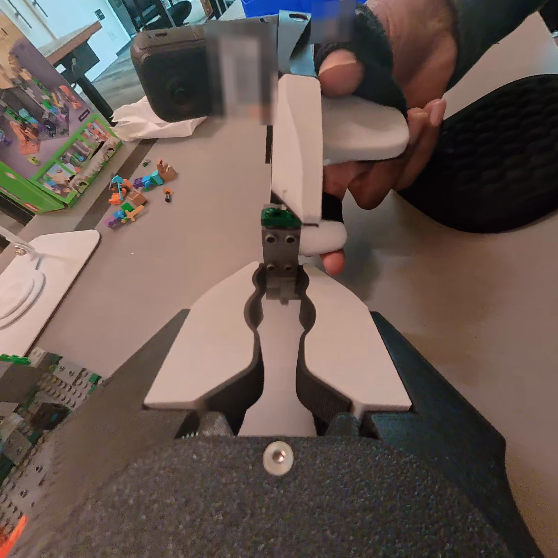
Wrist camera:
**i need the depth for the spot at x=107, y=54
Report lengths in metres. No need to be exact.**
~4.48 metres

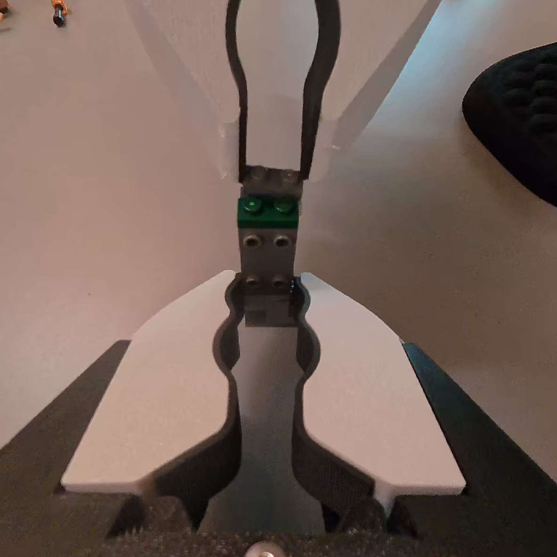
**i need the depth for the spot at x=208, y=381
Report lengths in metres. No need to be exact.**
~0.08 metres

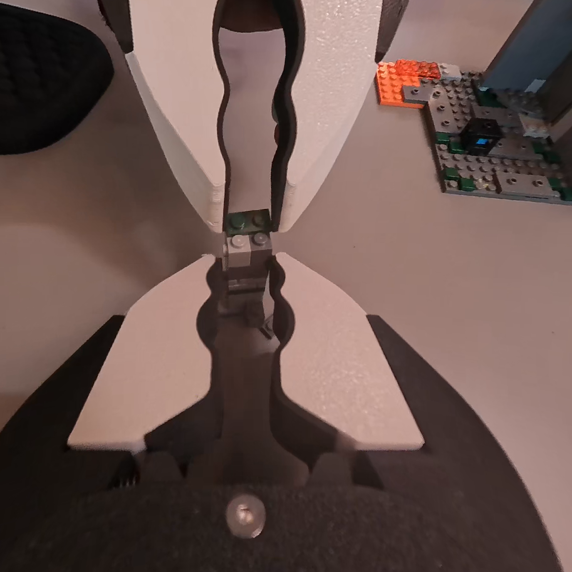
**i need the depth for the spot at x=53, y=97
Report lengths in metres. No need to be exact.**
~0.19 metres

